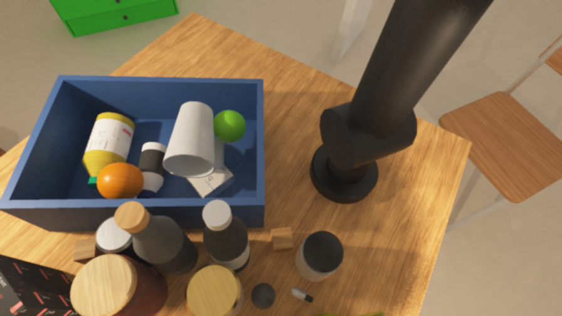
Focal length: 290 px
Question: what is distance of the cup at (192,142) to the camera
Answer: roughly 44.5 cm

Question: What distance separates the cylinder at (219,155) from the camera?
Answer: roughly 54.0 cm

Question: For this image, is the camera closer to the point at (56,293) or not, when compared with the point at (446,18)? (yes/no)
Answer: no

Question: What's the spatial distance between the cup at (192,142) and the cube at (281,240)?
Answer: roughly 22.2 cm

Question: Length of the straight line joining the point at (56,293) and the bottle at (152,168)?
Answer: roughly 22.5 cm

